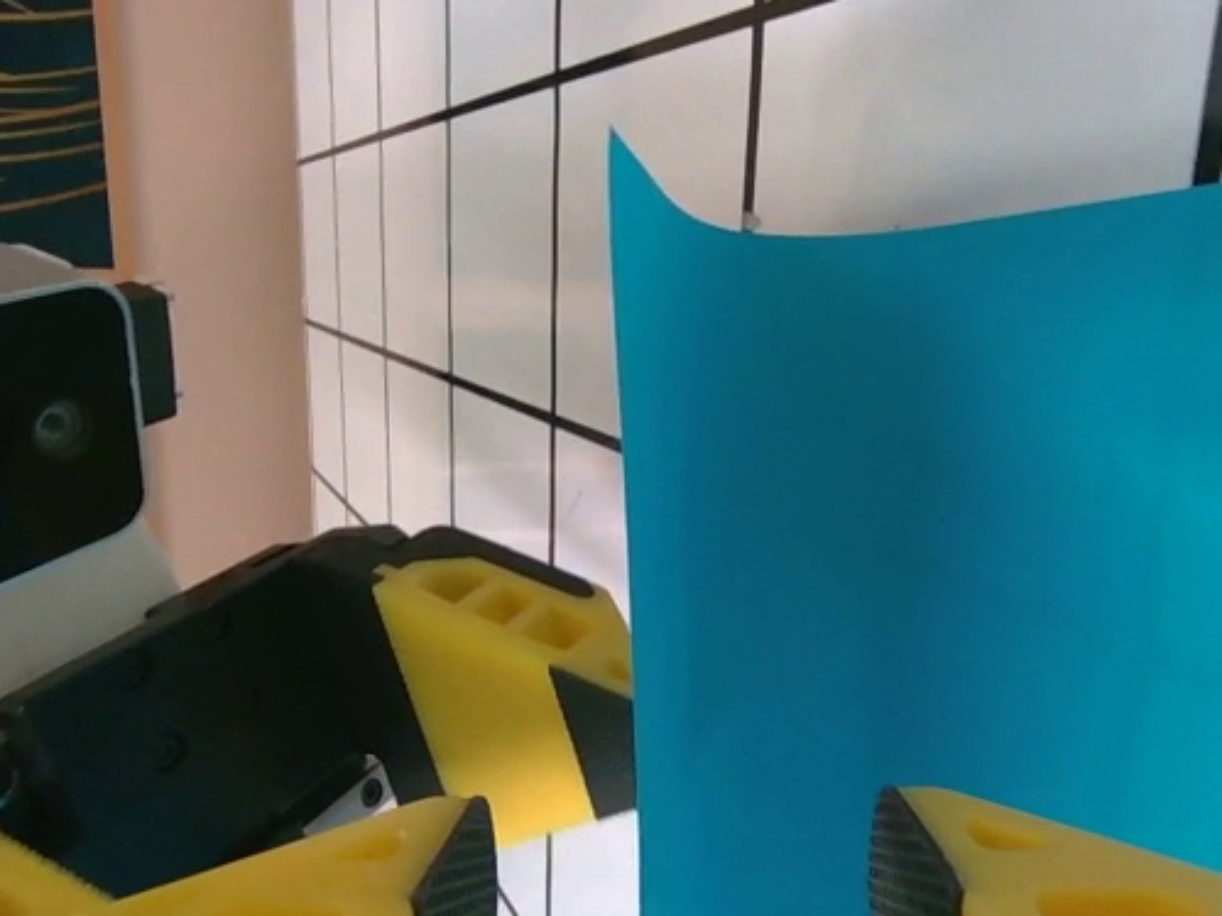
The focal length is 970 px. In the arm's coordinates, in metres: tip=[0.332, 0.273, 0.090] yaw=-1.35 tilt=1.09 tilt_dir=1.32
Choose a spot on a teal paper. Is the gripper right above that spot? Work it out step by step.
Teal paper: at (1046, 513)
Going straight down, the gripper lands at: (1171, 715)
Gap right in the image ≈ -0.019 m
Gap up in the image ≈ 0.027 m
Image right, in the arm's axes = (cos(yaw), sin(yaw)) = (cos(-1.35), sin(-1.35)) = (0.219, -0.976)
Image up, in the arm's axes = (-sin(yaw), cos(yaw)) = (0.976, 0.219)
Move = gap right × image right + gap up × image up = -0.019 × (0.219, -0.976) + 0.027 × (0.976, 0.219) = (0.022, 0.024) m
Goal = tip + move = (0.332, 0.273) + (0.022, 0.024) = (0.354, 0.297) m
Length of the move = √(0.022² + 0.024²) = 0.033 m
Lined up (within 0.02 m)? 0.033 ≥ 0.02, so no
